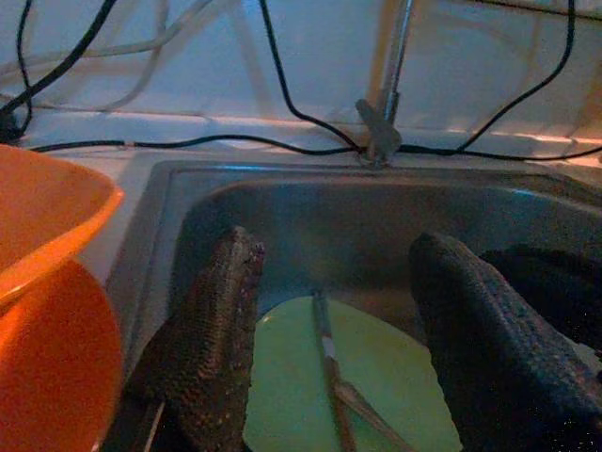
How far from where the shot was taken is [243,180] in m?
0.39

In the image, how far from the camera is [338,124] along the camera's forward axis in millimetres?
495

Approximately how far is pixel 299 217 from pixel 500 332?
366 mm

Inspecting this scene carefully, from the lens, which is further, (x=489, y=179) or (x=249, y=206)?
(x=489, y=179)

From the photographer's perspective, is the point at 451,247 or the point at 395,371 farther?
the point at 395,371

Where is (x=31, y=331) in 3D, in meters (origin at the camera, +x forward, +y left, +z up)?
(0.175, 0.127, -0.048)

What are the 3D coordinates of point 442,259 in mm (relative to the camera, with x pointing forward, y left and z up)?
(86, -32, -7)

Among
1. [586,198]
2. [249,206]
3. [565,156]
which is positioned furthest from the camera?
[565,156]

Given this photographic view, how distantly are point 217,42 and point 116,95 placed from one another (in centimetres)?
13.0

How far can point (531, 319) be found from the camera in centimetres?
6.5

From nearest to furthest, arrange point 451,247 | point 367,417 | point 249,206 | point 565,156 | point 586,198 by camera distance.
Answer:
point 451,247 → point 367,417 → point 249,206 → point 586,198 → point 565,156

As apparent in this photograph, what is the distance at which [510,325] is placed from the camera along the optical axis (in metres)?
0.06

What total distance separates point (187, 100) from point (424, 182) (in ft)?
0.98

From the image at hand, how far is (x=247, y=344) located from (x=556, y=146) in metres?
0.68

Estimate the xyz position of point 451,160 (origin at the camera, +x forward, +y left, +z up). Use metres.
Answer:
(0.525, -0.209, 0.097)

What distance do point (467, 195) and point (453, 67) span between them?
17.7cm

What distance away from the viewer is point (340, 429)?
0.33m

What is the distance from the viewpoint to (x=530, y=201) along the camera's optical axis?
46.5 centimetres

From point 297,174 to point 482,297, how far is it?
1.179 feet

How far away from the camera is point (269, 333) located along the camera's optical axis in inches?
16.16

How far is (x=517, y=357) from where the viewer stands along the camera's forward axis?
60 millimetres

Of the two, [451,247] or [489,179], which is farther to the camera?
[489,179]

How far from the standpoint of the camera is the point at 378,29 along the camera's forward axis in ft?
1.48
